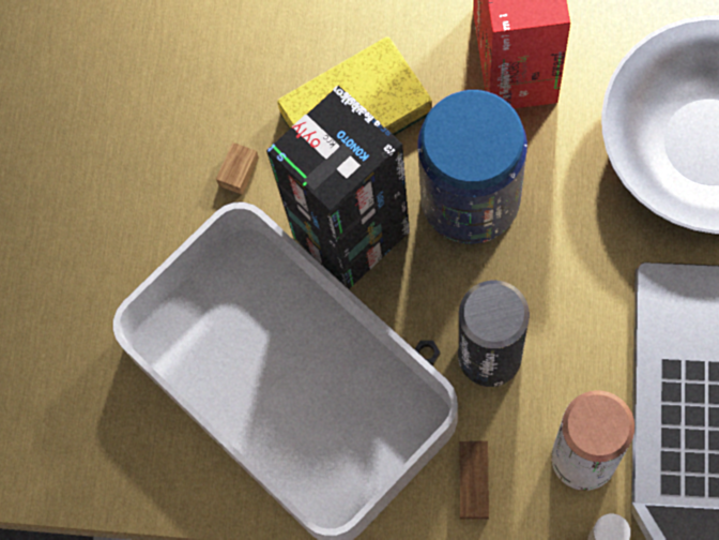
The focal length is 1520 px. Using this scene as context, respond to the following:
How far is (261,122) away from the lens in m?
1.339

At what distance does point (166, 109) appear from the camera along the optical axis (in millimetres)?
1348

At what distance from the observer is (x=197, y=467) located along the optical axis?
1250 mm

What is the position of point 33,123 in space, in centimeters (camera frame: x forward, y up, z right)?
(135.1, 12.9, -28.7)

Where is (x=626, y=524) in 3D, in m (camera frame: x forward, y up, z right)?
(1.159, -0.194, 0.204)

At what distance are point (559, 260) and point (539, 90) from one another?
0.147 metres

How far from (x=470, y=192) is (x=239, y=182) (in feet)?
0.748

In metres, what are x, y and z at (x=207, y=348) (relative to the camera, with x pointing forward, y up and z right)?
(1.276, -0.066, -0.127)

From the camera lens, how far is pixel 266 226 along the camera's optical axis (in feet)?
4.147

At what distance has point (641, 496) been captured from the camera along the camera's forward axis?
3.967 feet

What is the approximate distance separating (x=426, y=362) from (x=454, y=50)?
304mm

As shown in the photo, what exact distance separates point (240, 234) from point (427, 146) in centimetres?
21.4

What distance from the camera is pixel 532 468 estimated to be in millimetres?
1233

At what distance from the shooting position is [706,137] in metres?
1.306

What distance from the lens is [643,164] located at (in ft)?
4.248

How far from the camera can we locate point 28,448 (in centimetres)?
126.3

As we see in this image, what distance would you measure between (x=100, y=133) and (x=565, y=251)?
16.53 inches
